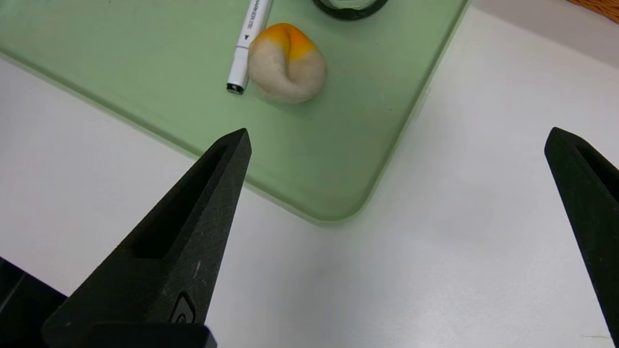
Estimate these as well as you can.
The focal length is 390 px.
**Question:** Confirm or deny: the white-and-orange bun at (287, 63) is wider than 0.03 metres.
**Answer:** yep

